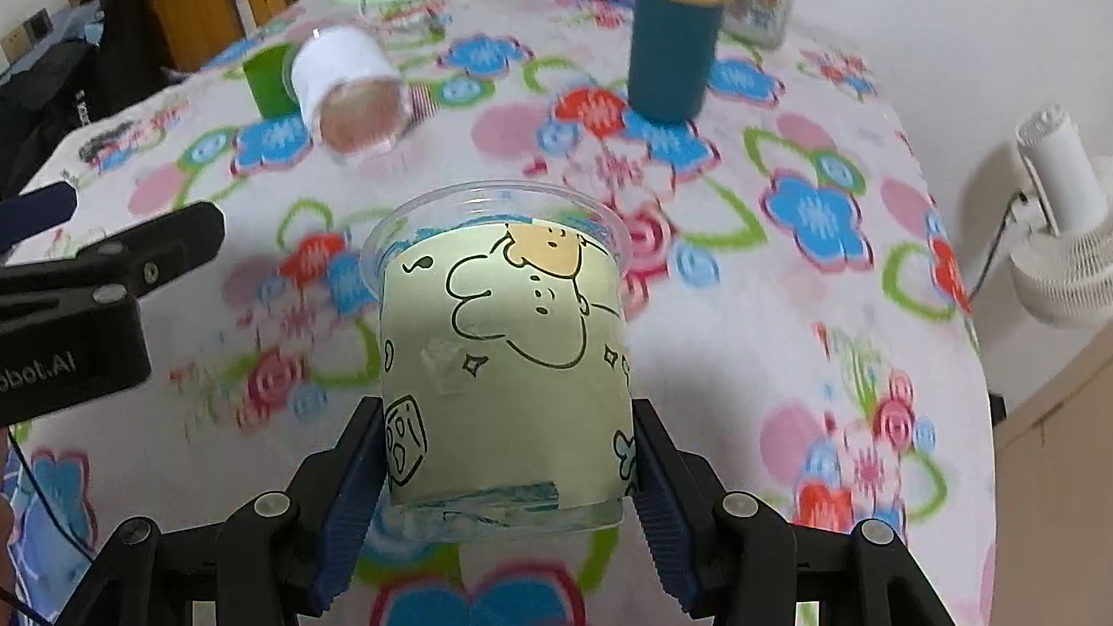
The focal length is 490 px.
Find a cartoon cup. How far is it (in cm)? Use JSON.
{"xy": [505, 363], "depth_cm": 9.1}
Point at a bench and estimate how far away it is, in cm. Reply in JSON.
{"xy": [788, 347], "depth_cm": 19.9}
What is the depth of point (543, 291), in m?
0.098
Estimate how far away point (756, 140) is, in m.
0.299
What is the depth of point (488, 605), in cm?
14.1
